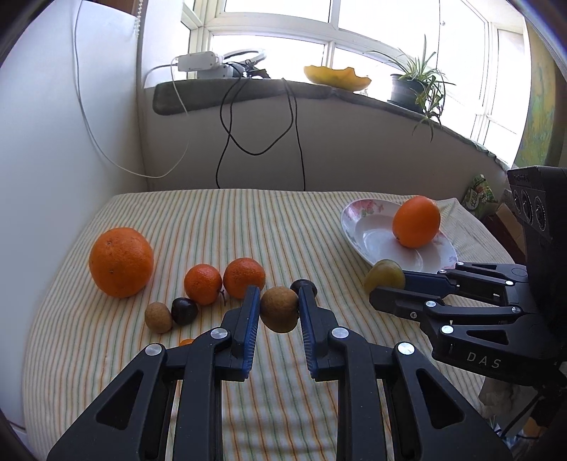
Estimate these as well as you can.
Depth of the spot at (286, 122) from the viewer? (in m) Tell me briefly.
Maybe 0.451 m.
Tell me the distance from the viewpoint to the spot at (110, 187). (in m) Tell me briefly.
It's about 0.312 m away.
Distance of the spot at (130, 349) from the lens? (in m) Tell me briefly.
Close to 0.132 m.
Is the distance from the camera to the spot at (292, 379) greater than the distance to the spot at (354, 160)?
No.
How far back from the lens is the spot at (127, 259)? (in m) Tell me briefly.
I'd say 0.158 m.
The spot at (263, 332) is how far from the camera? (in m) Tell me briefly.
That's 0.167 m.
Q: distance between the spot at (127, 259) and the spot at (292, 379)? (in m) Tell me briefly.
Approximately 0.169 m.
